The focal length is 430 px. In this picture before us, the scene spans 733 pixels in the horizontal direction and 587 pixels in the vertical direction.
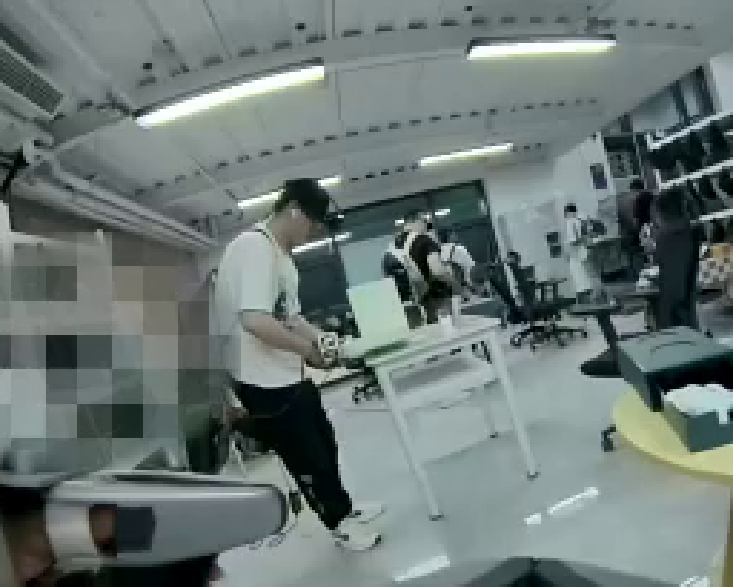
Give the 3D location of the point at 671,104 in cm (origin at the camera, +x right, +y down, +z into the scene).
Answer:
(393.0, -281.8, 476.9)

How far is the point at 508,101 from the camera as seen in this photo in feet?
14.977

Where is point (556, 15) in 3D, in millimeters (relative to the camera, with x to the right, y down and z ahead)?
(1315, -2270, 2957)

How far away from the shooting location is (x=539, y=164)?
509.9cm

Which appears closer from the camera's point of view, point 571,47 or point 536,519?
point 536,519

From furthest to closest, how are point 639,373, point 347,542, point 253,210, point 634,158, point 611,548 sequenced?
point 253,210 → point 634,158 → point 347,542 → point 611,548 → point 639,373

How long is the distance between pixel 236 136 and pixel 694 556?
15.193 ft

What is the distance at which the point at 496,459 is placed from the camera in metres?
2.141

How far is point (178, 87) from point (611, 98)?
449.7cm

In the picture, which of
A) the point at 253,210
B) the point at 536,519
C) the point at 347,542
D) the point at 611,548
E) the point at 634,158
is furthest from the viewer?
the point at 253,210

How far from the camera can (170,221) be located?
5.156 metres

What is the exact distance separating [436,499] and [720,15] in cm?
461.0

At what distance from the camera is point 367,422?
3.826 metres

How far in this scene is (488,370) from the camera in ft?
5.952

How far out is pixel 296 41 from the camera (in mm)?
3004

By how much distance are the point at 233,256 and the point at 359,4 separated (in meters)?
1.972

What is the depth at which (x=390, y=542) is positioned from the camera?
5.684ft

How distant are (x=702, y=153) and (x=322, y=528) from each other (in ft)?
13.355

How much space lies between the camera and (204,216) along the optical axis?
587.4 centimetres

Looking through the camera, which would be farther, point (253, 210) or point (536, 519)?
point (253, 210)

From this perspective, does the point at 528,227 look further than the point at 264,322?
Yes

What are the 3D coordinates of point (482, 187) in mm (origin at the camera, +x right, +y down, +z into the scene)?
(1363, -1336, 5213)

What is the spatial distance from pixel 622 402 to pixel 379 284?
168.9 centimetres
